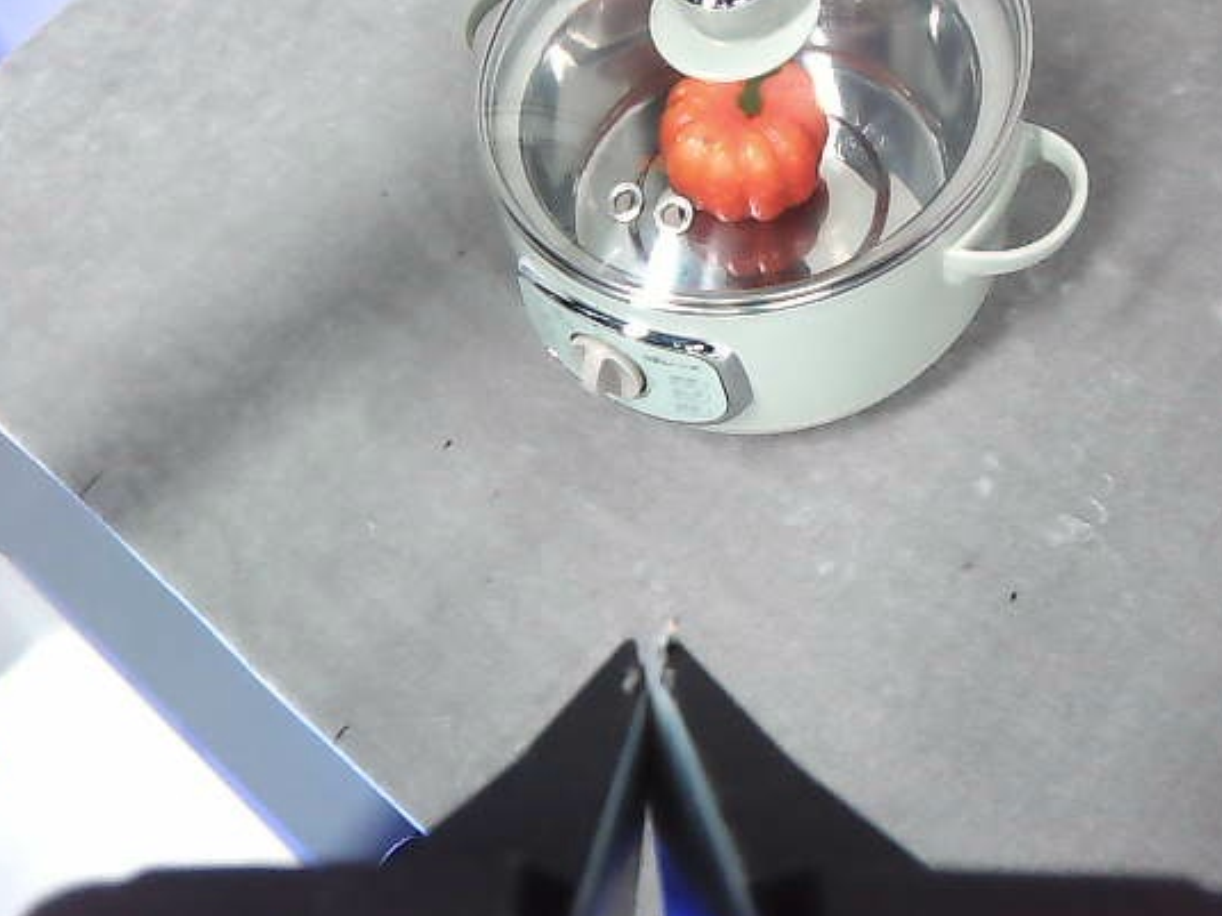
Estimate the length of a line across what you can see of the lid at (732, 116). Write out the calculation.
Real size: about 23.4 cm
Opposite edges: (480, 116), (1017, 116)
Size in the image = 1017 - 480 = 537 px
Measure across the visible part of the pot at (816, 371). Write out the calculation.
Real size: about 25.0 cm
Opposite edges: (489, 178), (1088, 178)
Size in the image = 1088 - 489 = 599 px
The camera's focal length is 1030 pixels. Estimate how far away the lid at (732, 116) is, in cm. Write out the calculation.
Depth = focal length * real size / size in the image = 1030 * 23.4 / 537 = 44.9 cm
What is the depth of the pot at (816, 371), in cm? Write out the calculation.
Depth = focal length * real size / size in the image = 1030 * 25.0 / 599 = 43.0 cm
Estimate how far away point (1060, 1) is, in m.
0.606
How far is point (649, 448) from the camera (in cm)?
54.0
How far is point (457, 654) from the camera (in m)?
0.514
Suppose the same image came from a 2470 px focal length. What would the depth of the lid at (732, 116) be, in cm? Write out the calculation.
Depth = focal length * real size / size in the image = 2470 * 23.4 / 537 = 107.6 cm
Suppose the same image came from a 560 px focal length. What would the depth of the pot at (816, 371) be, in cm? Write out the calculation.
Depth = focal length * real size / size in the image = 560 * 25.0 / 599 = 23.4 cm
